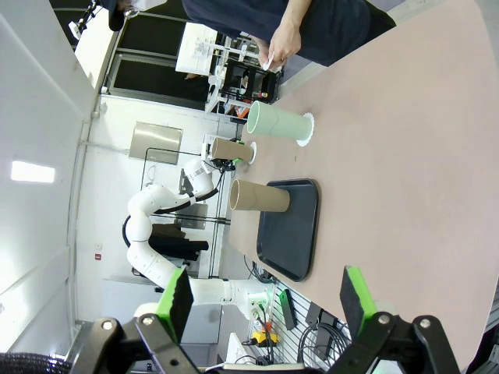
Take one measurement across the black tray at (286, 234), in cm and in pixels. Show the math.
Physical size ≈ 26.6 cm
Opposite edges: (282, 273), (293, 180)
Size in the image = √((293 - 282)² + (273 - 180)²) = 94 px
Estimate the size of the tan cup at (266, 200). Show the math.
Physical size ≈ 17.0 cm
Opposite edges: (230, 193), (288, 205)
Size in the image = √((288 - 230)² + (205 - 193)²) = 59 px
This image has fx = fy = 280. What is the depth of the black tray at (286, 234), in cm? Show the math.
Depth = focal length · physical size / size in the image = 280 · 26.6 / 94 = 79.2 cm
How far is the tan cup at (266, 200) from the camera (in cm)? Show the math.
Depth = focal length · physical size / size in the image = 280 · 17.0 / 59 = 80.7 cm
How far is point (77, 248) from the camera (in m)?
4.006
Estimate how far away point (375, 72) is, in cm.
50.0
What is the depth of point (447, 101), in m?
0.336
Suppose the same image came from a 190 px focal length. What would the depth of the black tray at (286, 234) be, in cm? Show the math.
Depth = focal length · physical size / size in the image = 190 · 26.6 / 94 = 53.8 cm
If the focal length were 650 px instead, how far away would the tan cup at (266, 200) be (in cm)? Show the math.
Depth = focal length · physical size / size in the image = 650 · 17.0 / 59 = 187.3 cm
